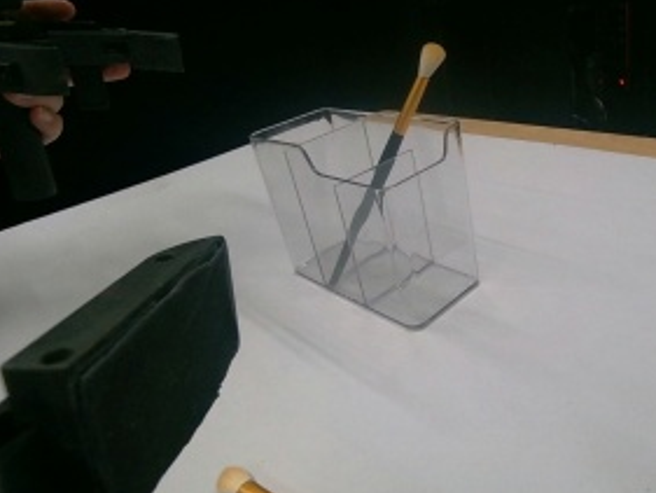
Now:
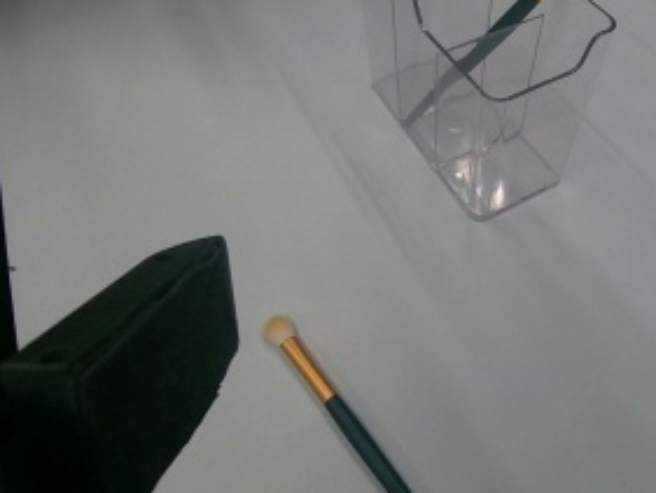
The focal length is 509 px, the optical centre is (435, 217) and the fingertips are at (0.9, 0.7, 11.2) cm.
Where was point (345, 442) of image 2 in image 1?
out of view
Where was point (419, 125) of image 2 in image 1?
[343, 283]
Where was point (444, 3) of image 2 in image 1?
[335, 159]
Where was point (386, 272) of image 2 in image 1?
[339, 398]
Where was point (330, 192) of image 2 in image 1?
[269, 356]
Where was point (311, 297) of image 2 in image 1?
[265, 443]
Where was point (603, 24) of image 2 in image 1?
[449, 124]
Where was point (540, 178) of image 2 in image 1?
[461, 285]
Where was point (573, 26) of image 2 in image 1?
[433, 142]
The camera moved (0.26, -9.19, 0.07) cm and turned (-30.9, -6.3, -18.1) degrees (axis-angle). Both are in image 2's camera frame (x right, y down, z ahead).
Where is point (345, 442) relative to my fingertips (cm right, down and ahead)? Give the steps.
In image 1: out of view, so can't triangulate
Depth: about 21.1 cm
Right of the camera = (x - centre x) * depth / focal length = (345 - 435) * 21.1 / 509 = -3.7 cm
Down from the camera = (y - centre y) * depth / focal length = (442 - 217) * 21.1 / 509 = 9.3 cm
From the fingertips = (right, down, depth) - fingertips = (-3.7, 9.3, 21.1) - (0.9, 0.7, 11.2) = (-4.6, 8.6, 9.9) cm
Between the fingers? no
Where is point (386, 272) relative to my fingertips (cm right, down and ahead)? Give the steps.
In image 1: (339, 398)
Lens distortion: small
Without the rotation = (339, 398) rotated by (30.9, 6.3, 18.1) degrees = (392, 90)
Disparity in y = 90 - 272 = -182 px
Pixels from centre = 90 - 217 = -127 px
Depth = (focal length * move down - pixels from centre * move ahead) / disparity = (509 * (-9.19) - (-127) * 0.07) / (-182) = (-4677.71 - (-8.89)) / (-182) = -4668.82 / (-182) = 25.7 cm
Right of the camera = (x - centre x) * depth / focal length = (386 - 435) * 25.7 / 509 = -2.5 cm
Down from the camera = (y - centre y) * depth / focal length = (272 - 217) * 25.7 / 509 = 2.8 cm
From the fingertips = (right, down, depth) - fingertips = (-2.5, 2.8, 25.7) - (0.9, 0.7, 11.2) = (-3.4, 2.1, 14.5) cm
Between the fingers? no
